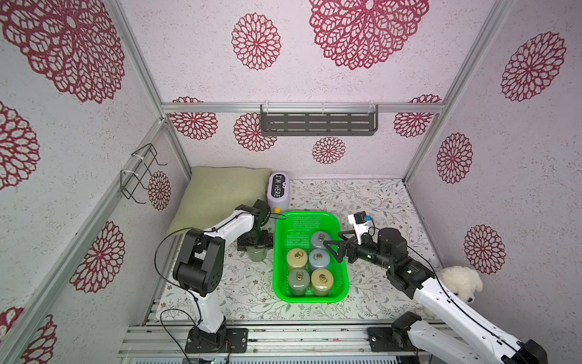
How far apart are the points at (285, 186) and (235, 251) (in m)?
0.370
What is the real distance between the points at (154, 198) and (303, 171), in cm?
72.6
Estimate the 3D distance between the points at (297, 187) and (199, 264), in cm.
77.2
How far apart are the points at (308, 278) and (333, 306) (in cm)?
14.9
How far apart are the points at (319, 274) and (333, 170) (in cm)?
63.6
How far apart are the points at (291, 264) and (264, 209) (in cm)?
23.4
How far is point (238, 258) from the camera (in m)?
0.952
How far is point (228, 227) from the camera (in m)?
0.585
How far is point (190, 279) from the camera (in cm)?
50.1
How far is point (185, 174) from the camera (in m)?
1.209
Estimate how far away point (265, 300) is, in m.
0.844
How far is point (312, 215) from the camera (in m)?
0.983
